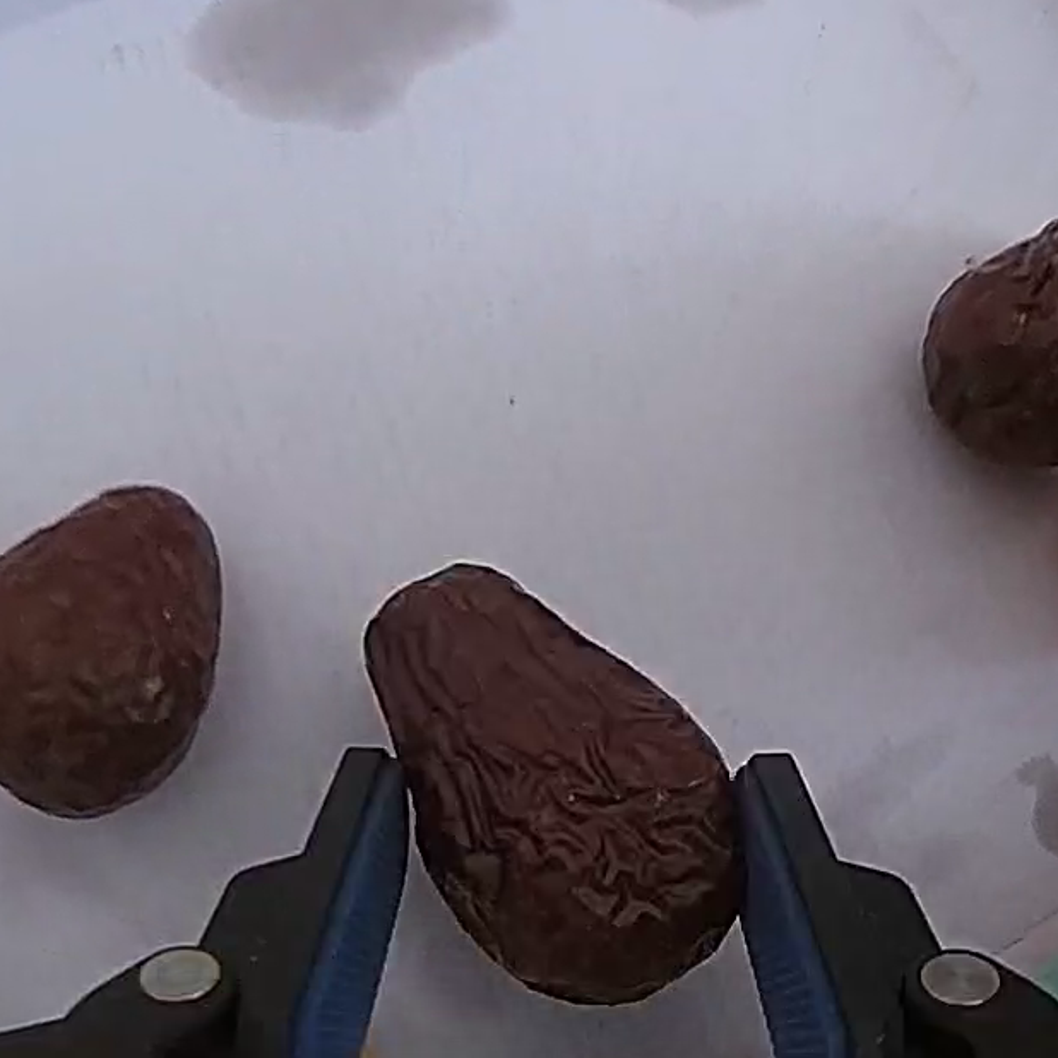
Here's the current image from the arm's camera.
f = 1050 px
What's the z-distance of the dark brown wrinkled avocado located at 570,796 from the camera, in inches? ~4.3 inches
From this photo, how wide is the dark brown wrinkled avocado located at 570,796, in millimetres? ~34 millimetres
